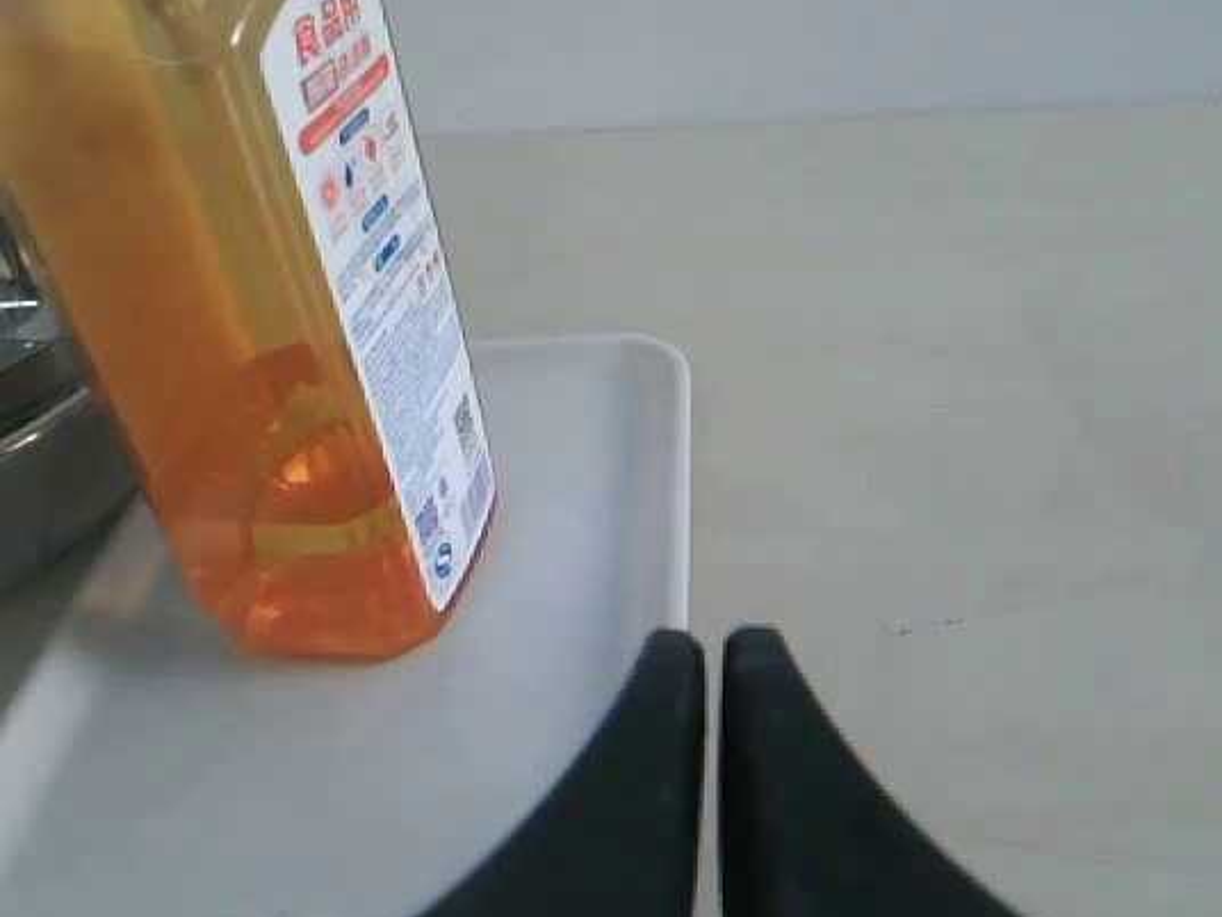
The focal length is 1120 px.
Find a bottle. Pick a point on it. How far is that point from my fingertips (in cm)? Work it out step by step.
Where the fingertips would meet: at (722, 703), depth ≈ 12.0 cm
Bottle: at (215, 181), depth ≈ 25.6 cm
Forward = object depth − fingertip depth = 25.6 − 12.0 = 13.6 cm
Right of the fingertips ≈ -11.5 cm
Down from the fingertips ≈ -8.3 cm
Straight-line distance = √(forward² + right² + down²) = √(13.6² + (-11.5)² + (-8.3)²) = 19.6 cm
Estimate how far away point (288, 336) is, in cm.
28.3
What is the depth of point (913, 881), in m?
0.072
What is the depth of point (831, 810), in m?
0.081
